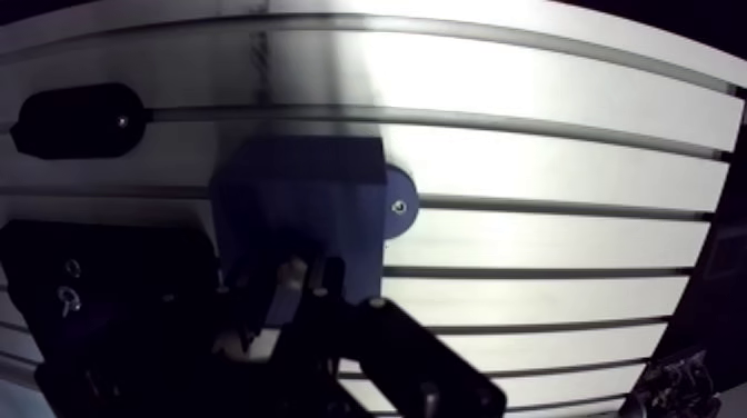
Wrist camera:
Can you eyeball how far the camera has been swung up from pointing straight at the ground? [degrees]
26

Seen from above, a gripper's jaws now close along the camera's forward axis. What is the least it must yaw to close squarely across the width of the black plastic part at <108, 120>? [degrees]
4

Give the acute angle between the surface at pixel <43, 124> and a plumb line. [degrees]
81

